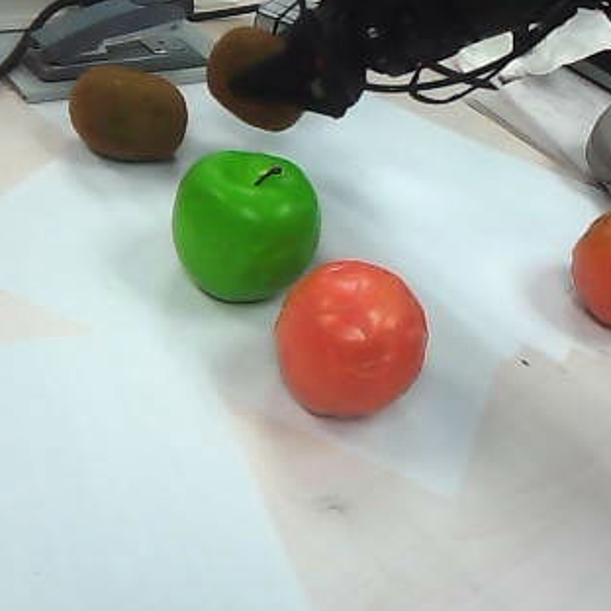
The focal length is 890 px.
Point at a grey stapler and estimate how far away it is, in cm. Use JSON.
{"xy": [138, 30], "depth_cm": 63.7}
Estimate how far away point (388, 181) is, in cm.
63.9
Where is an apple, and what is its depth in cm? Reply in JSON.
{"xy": [245, 206], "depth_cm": 45.1}
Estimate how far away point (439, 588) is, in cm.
38.8
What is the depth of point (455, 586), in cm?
39.1
